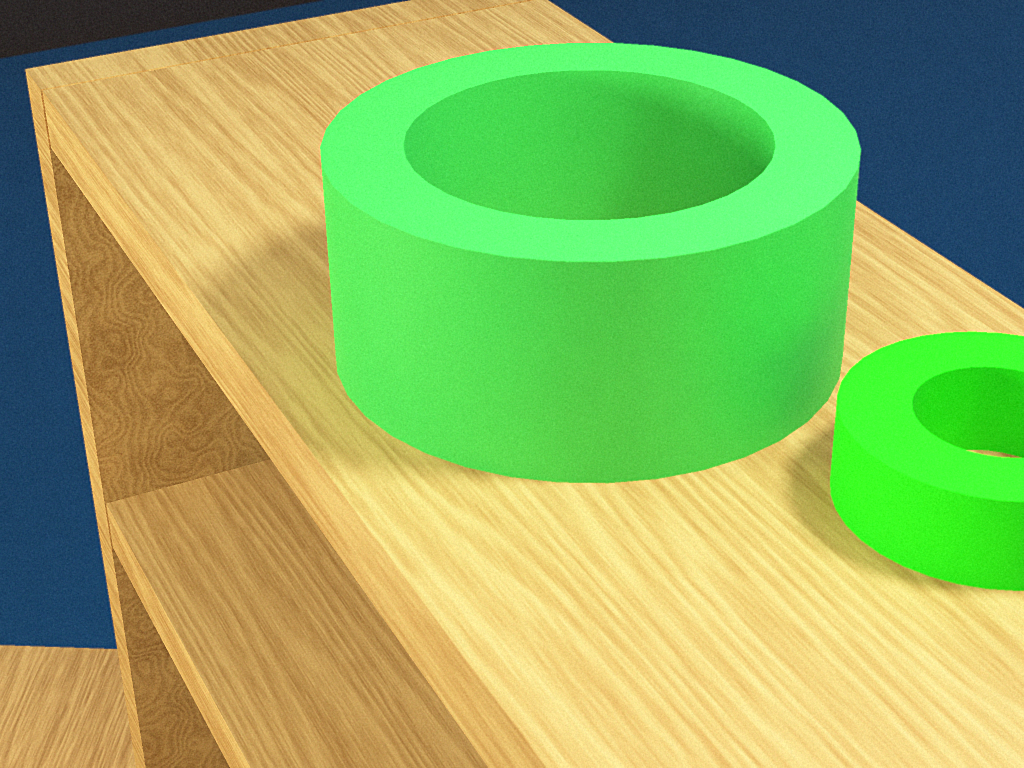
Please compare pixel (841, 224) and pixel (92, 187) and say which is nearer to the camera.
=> pixel (841, 224)
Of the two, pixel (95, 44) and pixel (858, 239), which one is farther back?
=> pixel (95, 44)
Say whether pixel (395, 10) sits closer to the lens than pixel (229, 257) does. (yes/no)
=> no
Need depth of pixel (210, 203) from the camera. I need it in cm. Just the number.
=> 47.2
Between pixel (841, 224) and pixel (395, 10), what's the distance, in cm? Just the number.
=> 26.2
